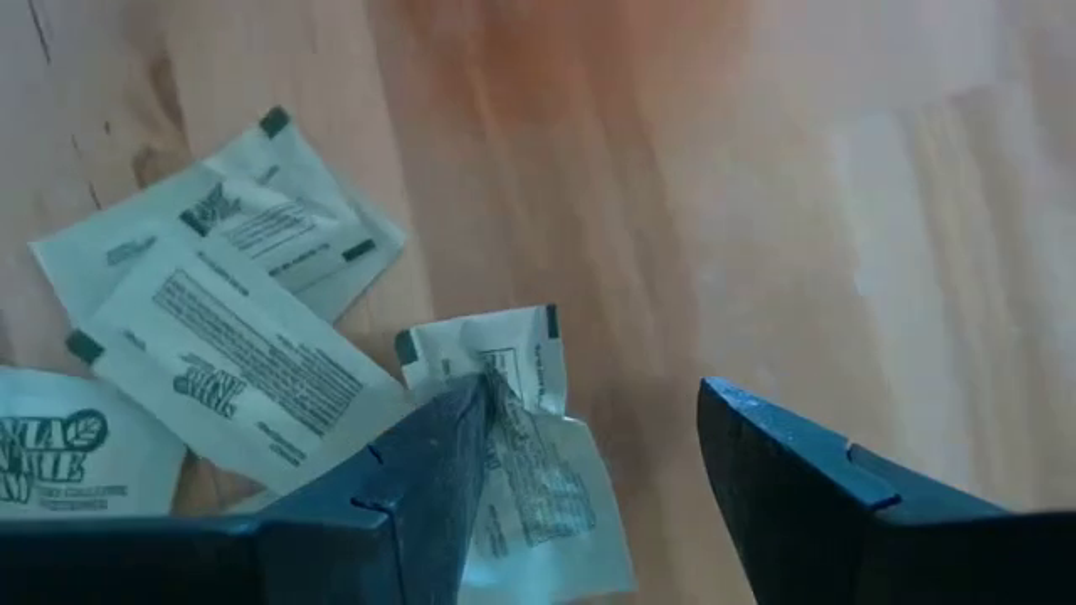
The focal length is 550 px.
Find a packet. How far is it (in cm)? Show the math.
Location: (207, 343)
Endpoints: (127, 279), (333, 447)
Size in the image = √((333 - 127)² + (447 - 279)²) = 266 px
Real size ≈ 5.5 cm
Depth = focal length × real size / size in the image = 550 × 5.5 / 266 = 11.4 cm
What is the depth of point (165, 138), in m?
0.117
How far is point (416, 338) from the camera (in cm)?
11.2
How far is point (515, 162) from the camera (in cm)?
11.5
